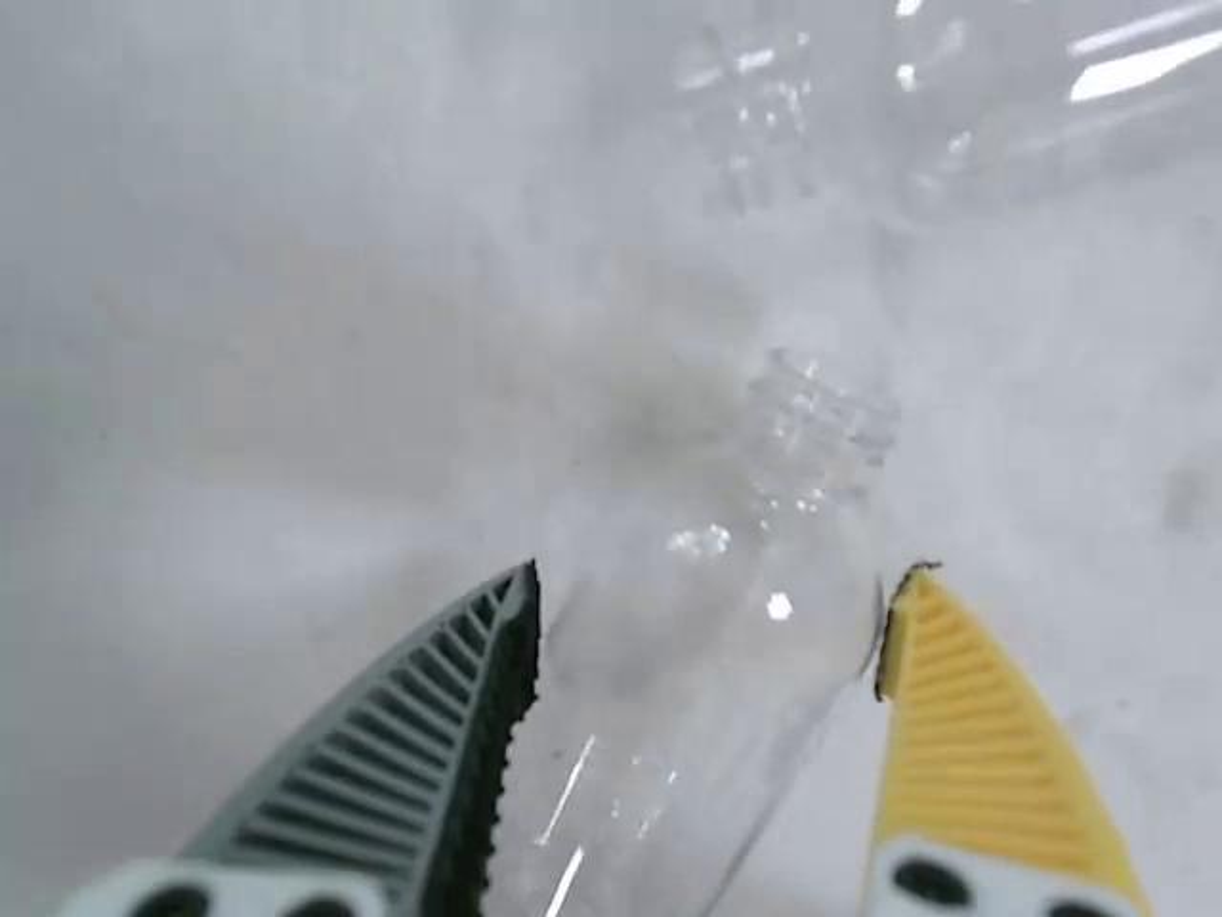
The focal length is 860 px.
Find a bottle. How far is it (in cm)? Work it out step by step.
Position in the image: (715, 629)
Opposite edges: (571, 602), (827, 702)
Size in the image = √((827 - 571)² + (702 - 602)²) = 275 px
Physical size ≈ 4.9 cm
Distance from the camera = focal length · physical size / size in the image = 860 · 4.9 / 275 = 15.3 cm
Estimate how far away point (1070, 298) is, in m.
0.13
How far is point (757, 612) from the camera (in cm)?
14.7
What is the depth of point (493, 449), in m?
0.14
